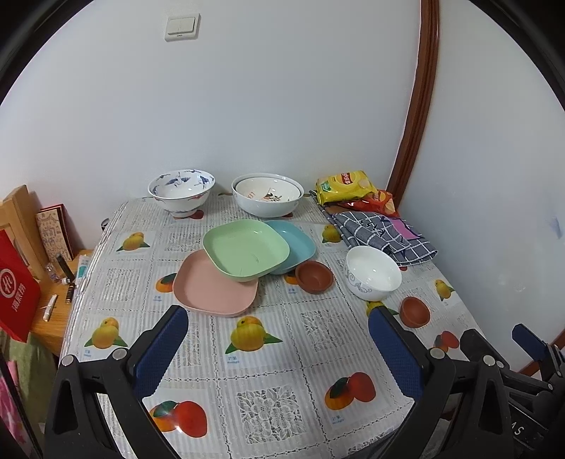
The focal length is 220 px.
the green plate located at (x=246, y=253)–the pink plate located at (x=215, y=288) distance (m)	0.089
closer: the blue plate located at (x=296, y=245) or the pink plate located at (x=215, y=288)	pink plate
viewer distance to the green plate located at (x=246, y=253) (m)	0.406
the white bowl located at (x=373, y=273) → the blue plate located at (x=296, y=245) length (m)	0.180
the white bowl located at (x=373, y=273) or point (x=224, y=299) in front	point (x=224, y=299)
